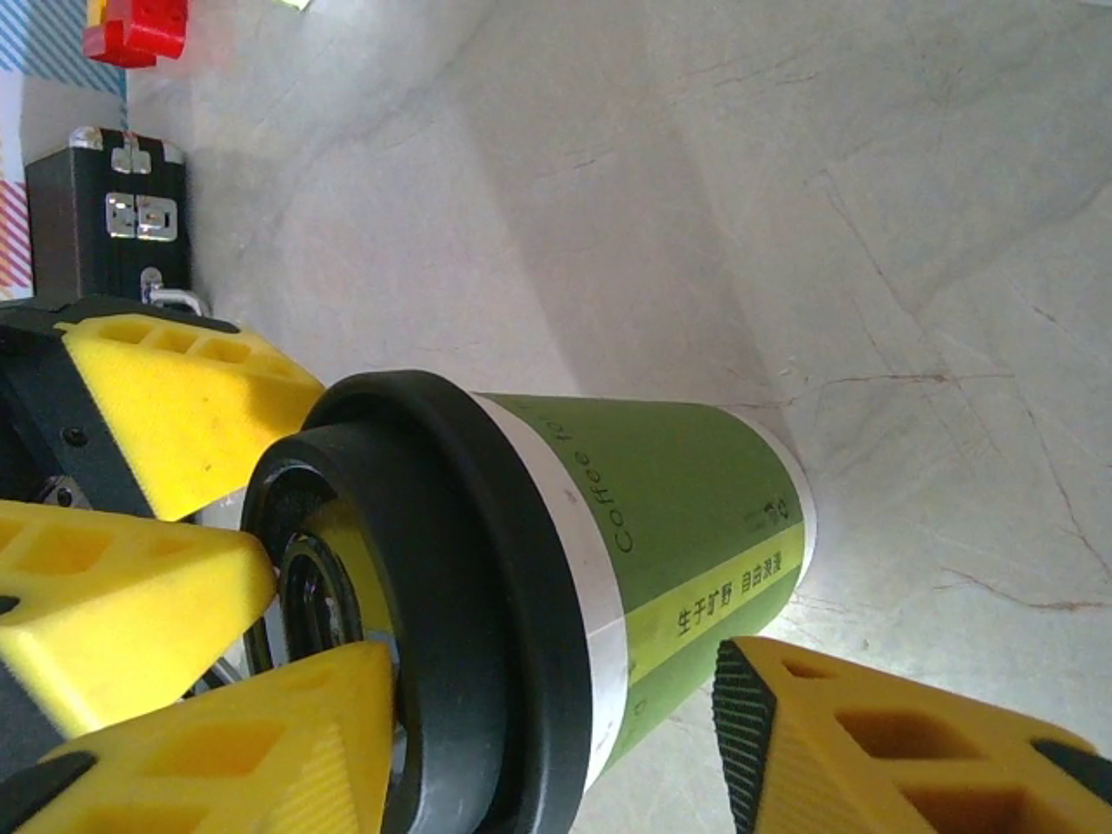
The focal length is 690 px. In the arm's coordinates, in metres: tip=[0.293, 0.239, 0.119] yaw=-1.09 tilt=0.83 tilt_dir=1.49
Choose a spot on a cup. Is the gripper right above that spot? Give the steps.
Cup: pixel (680, 504)
Spot straight below the gripper: (558, 676)
Error right in the picture ≈ -0.006 m (measured parallel to the ground, though from here the point appears right of the landing spot)
Error up in the picture ≈ 0.018 m
Picture right, in the arm's axes = (cos(yaw), sin(yaw)) = (cos(-1.09), sin(-1.09)) = (0.462, -0.887)
Picture up, in the arm's axes = (-sin(yaw), cos(yaw)) = (0.887, 0.462)
Move = error right × picture right + error up × picture up = -0.006 × (0.462, -0.887) + 0.018 × (0.887, 0.462) = (0.013, 0.014) m
Goal = tip + move = (0.293, 0.239) + (0.013, 0.014) = (0.306, 0.253) m
Distance to move = √(0.013² + 0.014²) = 0.019 m
Lined up (within 0.02 m)? 0.019 < 0.02, so yes
